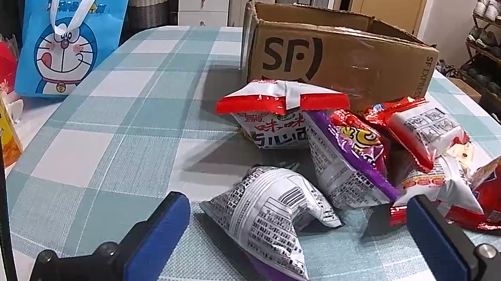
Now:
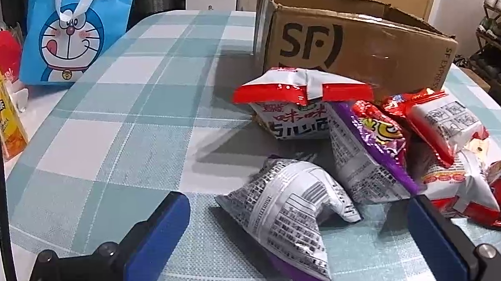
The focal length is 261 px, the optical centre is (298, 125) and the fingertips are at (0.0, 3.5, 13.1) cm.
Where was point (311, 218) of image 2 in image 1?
[287, 220]
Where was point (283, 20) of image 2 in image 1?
[265, 35]
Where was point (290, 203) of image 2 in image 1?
[267, 206]
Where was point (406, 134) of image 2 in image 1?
[385, 141]
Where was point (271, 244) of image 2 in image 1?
[250, 246]
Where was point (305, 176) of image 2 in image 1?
[283, 181]
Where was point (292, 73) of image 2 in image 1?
[272, 85]
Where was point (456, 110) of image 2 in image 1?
[435, 116]
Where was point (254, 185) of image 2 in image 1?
[234, 190]
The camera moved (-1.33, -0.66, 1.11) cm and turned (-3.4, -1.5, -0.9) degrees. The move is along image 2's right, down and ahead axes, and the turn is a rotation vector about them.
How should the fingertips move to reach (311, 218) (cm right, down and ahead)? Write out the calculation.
In image 1: (287, 220)
Lens distortion: too large to triangulate
Depth ≈ 17.4 cm
Right of the camera ≈ 0.9 cm
Down from the camera ≈ 6.6 cm
Offset = (right, down, depth) - fingertips = (0.9, 6.6, 17.4) - (0.0, 3.5, 13.1) = (0.9, 3.1, 4.3) cm
Between the fingers? no
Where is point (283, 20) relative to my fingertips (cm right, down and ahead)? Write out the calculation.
In image 1: (265, 35)
Lens distortion: too large to triangulate
Depth ≈ 28.8 cm
Right of the camera ≈ -1.7 cm
Down from the camera ≈ -12.3 cm
Offset = (right, down, depth) - fingertips = (-1.7, -12.3, 28.8) - (0.0, 3.5, 13.1) = (-1.7, -15.8, 15.7) cm
Between the fingers? no
